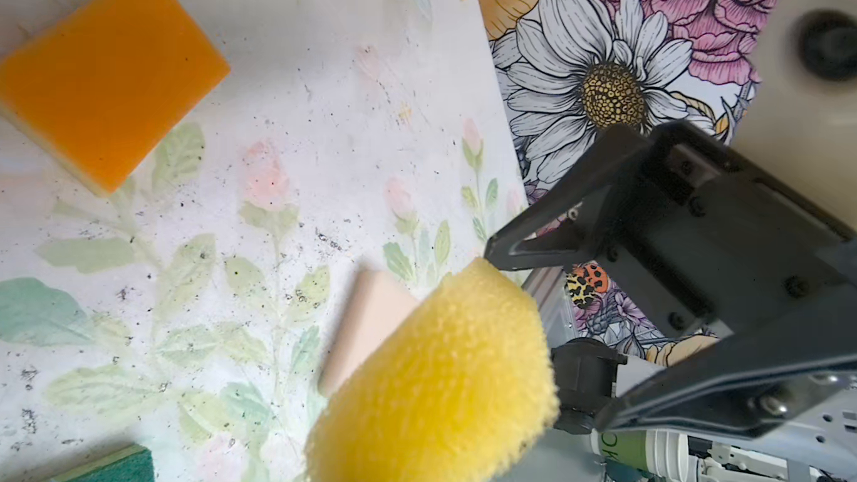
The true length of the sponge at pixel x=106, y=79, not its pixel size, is 11.5 centimetres.
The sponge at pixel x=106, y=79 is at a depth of 23.1 centimetres.
